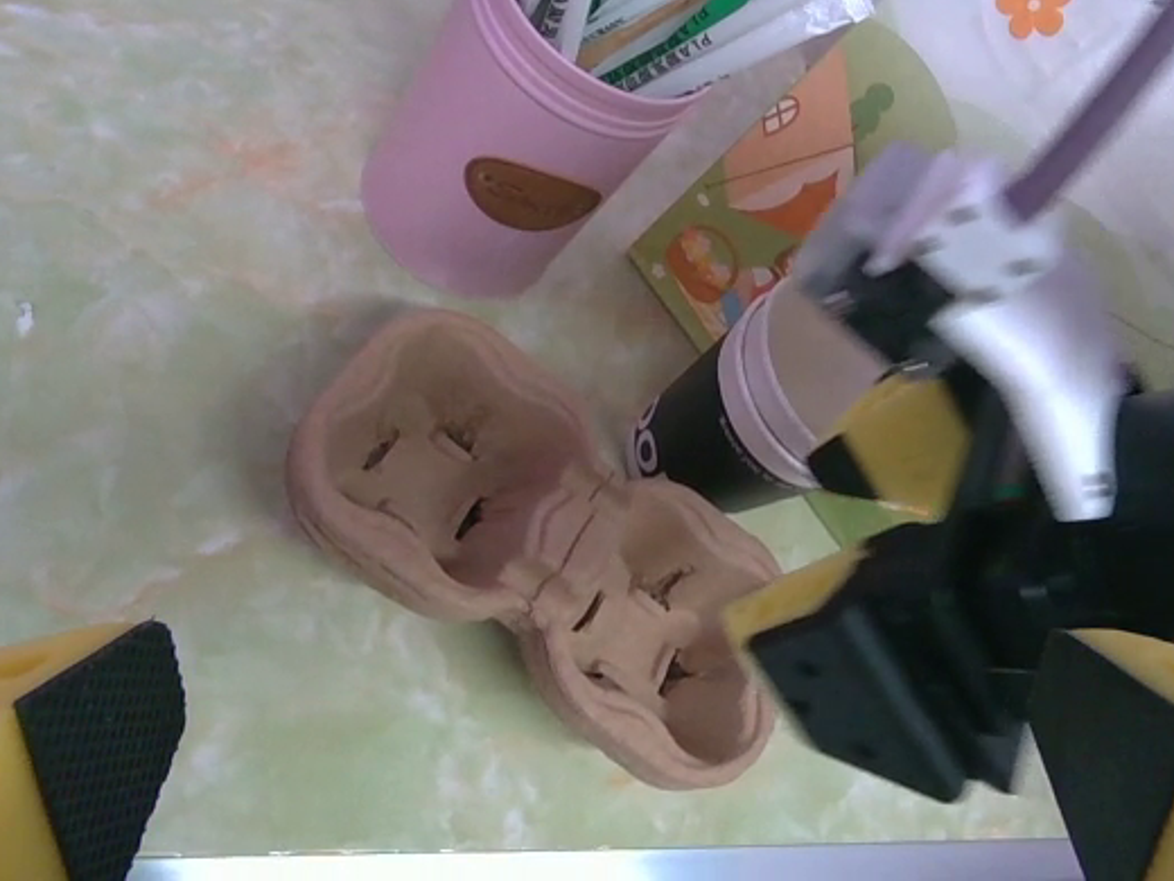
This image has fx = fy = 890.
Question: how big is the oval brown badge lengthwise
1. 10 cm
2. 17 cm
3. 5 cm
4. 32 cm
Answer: 3. 5 cm

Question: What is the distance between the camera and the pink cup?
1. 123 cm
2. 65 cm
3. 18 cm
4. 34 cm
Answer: 4. 34 cm

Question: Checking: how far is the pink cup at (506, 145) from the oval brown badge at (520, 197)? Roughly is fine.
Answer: 3 cm.

